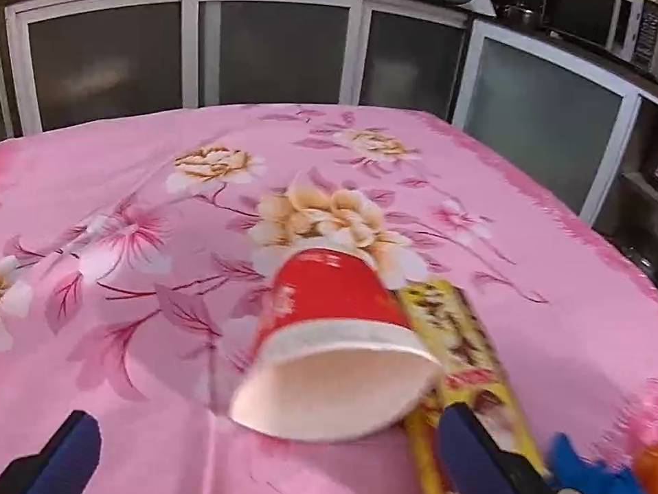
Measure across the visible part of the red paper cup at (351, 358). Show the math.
Real size ≈ 7.5 cm
Opposite edges: (259, 328), (432, 384)
Apparent size = √((432 − 259)² + (384 − 328)²) = 182 px
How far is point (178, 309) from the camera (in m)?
0.239
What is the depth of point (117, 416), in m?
0.183
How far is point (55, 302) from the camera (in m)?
0.227
